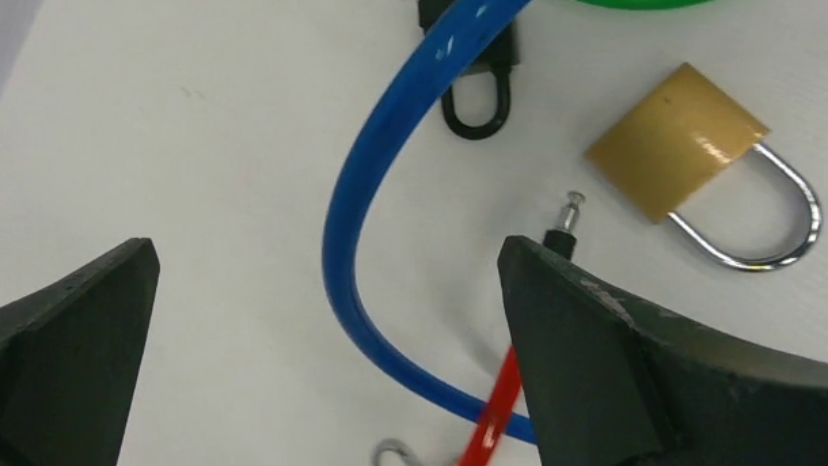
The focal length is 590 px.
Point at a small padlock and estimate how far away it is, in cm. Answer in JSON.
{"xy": [688, 131], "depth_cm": 28.3}
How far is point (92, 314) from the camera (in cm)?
10.9
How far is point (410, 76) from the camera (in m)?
0.131
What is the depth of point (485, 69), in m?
0.342
